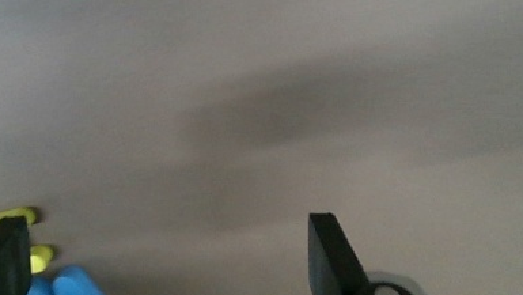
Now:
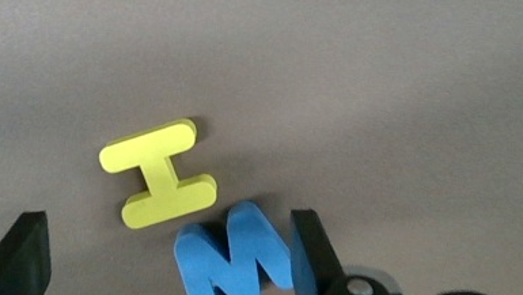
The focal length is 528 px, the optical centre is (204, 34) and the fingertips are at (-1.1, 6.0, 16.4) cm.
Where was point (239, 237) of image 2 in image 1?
[65, 293]
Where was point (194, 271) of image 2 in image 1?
out of view
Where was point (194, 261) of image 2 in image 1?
out of view
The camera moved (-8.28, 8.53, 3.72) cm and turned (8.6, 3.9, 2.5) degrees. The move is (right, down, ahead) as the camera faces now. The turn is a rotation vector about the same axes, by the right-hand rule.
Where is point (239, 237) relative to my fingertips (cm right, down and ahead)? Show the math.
In image 1: (65, 293)
Lens distortion: small
With the camera's turn undone = (65, 293) rotated by (-8.6, -3.9, -2.5) degrees = (25, 415)
Shift in x = 25 − 239 = -214 px
Pixels from centre = 25 − 204 = -179 px
Depth = (focal length × move right − pixels from centre × move ahead) ÷ shift = (528 × (-8.28) − (-179) × 3.72) ÷ (-214) = (-4371.84 − (-665.88)) ÷ (-214) = -3705.96 ÷ (-214) = 17.3 cm
Right of the camera = (x − centre x) × depth ÷ focal length = (239 − 204) × 17.3 ÷ 528 = 1.1 cm
Down from the camera = (y − centre y) × depth ÷ focal length = (237 − 34) × 17.3 ÷ 528 = 6.7 cm
Offset = (right, down, depth) − fingertips = (1.1, 6.7, 17.3) − (-1.1, 6.0, 16.4) = (2.2, 0.7, 0.9) cm
Between the fingers? maybe
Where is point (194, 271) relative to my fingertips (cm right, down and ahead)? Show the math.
In image 1: out of view, so can't triangulate
Estimated depth ≈ 17.2 cm
Right of the camera = (x − centre x) × depth ÷ focal length = (194 − 204) × 17.2 ÷ 528 = -0.3 cm
Down from the camera = (y − centre y) × depth ÷ focal length = (271 − 34) × 17.2 ÷ 528 = 7.7 cm
Offset = (right, down, depth) − fingertips = (-0.3, 7.7, 17.2) − (-1.1, 6.0, 16.4) = (0.8, 1.7, 0.8) cm
Between the fingers? no
